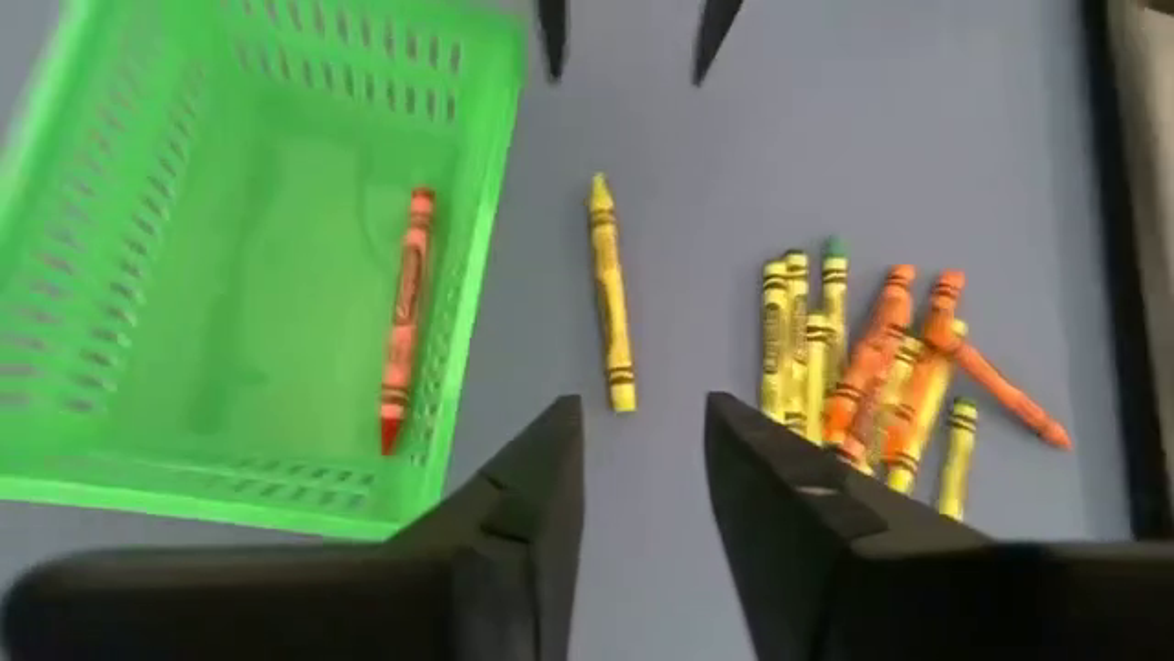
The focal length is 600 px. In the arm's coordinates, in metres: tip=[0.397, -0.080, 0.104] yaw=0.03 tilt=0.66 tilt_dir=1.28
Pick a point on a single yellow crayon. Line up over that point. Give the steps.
Single yellow crayon: at (609, 292)
Where the gripper would land: (539, 455)
Gap right in the picture ~ 0.024 m
Gap up in the picture ~ 0.060 m
Picture right, in the arm's axes = (cos(yaw), sin(yaw)) = (cos(0.03), sin(0.03)) = (1.000, 0.030)
Picture up, in the arm's axes = (-sin(yaw), cos(yaw)) = (-0.030, 1.000)
Move = gap right * picture right + gap up * picture up = 0.024 * (1.000, 0.030) + 0.060 * (-0.030, 1.000) = (0.022, 0.061) m
New position = tip + move = (0.397, -0.080) + (0.022, 0.061) = (0.419, -0.019) m
Distance to move = sqrt(0.022**2 + 0.061**2) = 0.065 m
Already lined up (within 0.02 m)? 0.065 >= 0.02, so no
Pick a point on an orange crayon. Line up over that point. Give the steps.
Orange crayon: at (406, 316)
Where the gripper would land: (539, 455)
Gap right in the picture ~ -0.048 m
Gap up in the picture ~ 0.044 m
Picture right, in the arm's axes = (cos(yaw), sin(yaw)) = (cos(0.03), sin(0.03)) = (1.000, 0.030)
Picture up, in the arm's axes = (-sin(yaw), cos(yaw)) = (-0.030, 1.000)
Move = gap right * picture right + gap up * picture up = -0.048 * (1.000, 0.030) + 0.044 * (-0.030, 1.000) = (-0.049, 0.043) m
New position = tip + move = (0.397, -0.080) + (-0.049, 0.043) = (0.348, -0.037) m
Distance to move = sqrt((-0.049)**2 + 0.043**2) = 0.065 m
Already lined up (within 0.02 m)? 0.065 >= 0.02, so no
